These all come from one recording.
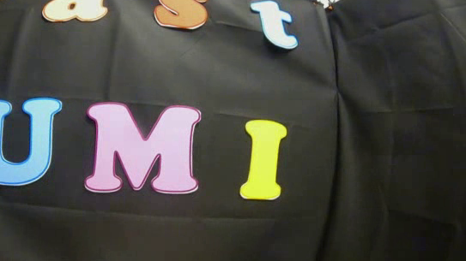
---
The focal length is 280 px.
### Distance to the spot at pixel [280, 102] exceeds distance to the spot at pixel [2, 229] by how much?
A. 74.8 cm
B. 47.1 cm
B. 47.1 cm

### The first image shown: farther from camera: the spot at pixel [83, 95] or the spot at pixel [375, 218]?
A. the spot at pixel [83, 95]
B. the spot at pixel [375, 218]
B. the spot at pixel [375, 218]

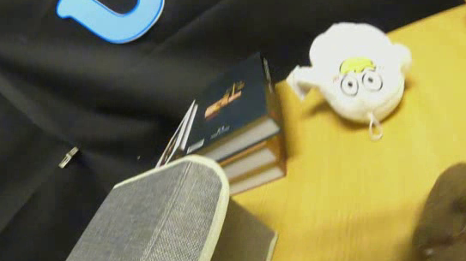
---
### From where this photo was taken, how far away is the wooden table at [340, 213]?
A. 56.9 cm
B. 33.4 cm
B. 33.4 cm

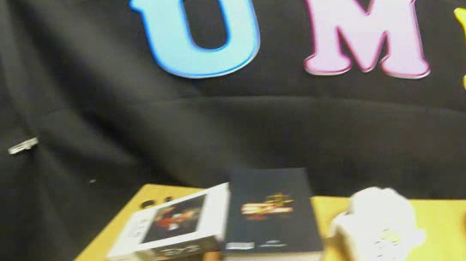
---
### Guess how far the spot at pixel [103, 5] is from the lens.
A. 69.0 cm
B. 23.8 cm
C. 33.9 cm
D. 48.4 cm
A. 69.0 cm

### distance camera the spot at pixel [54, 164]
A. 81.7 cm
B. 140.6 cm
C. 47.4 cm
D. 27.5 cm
A. 81.7 cm

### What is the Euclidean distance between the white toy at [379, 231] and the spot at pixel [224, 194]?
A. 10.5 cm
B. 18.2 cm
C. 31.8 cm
C. 31.8 cm

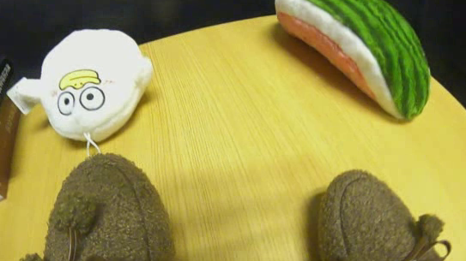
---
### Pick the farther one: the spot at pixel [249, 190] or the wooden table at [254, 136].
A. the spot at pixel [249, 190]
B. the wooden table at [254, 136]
B. the wooden table at [254, 136]

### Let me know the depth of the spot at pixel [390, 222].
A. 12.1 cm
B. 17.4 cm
B. 17.4 cm

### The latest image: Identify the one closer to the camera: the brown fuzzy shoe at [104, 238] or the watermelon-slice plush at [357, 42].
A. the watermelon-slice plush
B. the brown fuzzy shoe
B. the brown fuzzy shoe

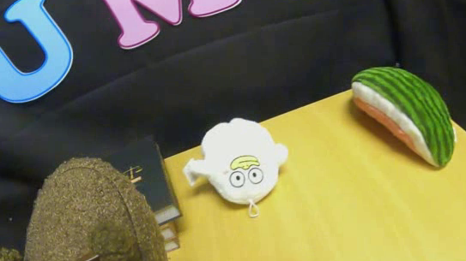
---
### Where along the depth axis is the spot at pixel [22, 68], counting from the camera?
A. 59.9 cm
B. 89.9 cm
A. 59.9 cm

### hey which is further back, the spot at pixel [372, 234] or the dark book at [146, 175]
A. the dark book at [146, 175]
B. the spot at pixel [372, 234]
A. the dark book at [146, 175]

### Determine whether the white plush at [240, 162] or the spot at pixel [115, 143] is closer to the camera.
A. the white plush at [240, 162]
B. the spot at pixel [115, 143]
A. the white plush at [240, 162]

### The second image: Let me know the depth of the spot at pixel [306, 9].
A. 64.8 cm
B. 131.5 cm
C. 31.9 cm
A. 64.8 cm

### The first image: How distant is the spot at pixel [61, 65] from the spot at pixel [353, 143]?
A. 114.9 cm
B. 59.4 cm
A. 114.9 cm

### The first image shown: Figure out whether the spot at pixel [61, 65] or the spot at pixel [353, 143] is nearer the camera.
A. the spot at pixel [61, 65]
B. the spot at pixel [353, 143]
A. the spot at pixel [61, 65]

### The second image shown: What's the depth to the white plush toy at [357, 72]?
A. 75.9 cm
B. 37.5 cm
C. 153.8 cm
B. 37.5 cm

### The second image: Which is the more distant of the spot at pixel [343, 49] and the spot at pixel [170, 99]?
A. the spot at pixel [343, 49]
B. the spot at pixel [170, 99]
B. the spot at pixel [170, 99]

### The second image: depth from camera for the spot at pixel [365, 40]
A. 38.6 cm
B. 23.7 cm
A. 38.6 cm

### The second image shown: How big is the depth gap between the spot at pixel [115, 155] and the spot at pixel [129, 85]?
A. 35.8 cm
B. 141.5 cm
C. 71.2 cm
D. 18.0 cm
D. 18.0 cm

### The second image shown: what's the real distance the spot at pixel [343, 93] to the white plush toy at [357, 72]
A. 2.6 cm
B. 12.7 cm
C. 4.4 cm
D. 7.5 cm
C. 4.4 cm

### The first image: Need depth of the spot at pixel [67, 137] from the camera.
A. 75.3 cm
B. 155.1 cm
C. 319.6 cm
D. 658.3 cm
A. 75.3 cm

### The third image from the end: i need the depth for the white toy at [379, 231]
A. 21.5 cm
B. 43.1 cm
B. 43.1 cm

